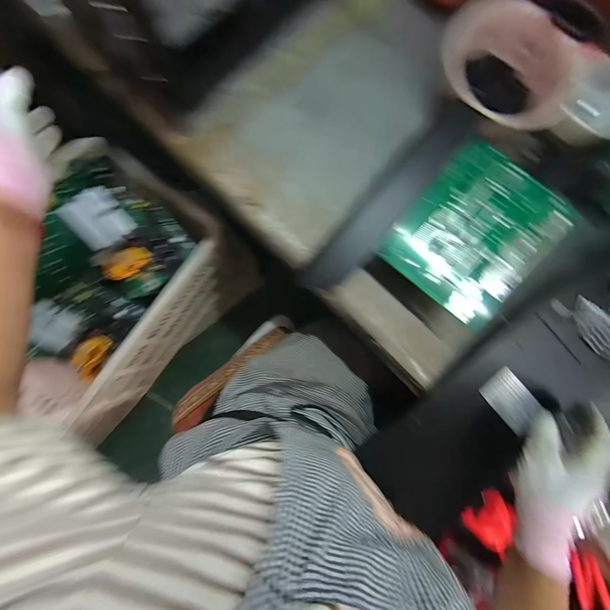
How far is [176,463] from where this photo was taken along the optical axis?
0.308 metres

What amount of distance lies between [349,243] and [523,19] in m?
0.394

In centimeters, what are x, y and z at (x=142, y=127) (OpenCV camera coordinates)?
(-25.0, -27.4, 39.9)

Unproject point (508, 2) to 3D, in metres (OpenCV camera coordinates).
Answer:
(0.278, -0.412, 0.353)

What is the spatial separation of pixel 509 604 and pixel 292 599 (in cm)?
34.2

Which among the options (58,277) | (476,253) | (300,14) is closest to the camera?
(476,253)

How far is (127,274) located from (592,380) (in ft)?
2.603

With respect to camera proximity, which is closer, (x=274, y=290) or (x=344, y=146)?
(x=344, y=146)

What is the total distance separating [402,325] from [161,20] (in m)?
0.475

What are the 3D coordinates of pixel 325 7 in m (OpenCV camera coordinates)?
(0.031, -0.452, 0.393)

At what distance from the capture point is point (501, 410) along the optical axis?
1.151ft

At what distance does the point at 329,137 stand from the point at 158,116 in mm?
269

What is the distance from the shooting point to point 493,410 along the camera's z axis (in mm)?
351

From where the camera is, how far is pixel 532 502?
281 millimetres

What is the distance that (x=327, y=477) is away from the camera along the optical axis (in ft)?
0.727

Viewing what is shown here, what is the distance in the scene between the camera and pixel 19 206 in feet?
0.827

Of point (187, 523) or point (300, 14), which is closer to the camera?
point (187, 523)

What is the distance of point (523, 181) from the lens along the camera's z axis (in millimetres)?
319

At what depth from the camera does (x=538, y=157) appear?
1.248 ft

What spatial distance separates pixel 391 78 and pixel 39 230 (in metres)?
0.507

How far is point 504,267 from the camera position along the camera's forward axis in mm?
320

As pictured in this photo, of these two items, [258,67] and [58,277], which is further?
[58,277]

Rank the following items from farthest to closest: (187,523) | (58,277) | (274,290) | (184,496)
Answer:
(274,290) > (58,277) > (184,496) > (187,523)
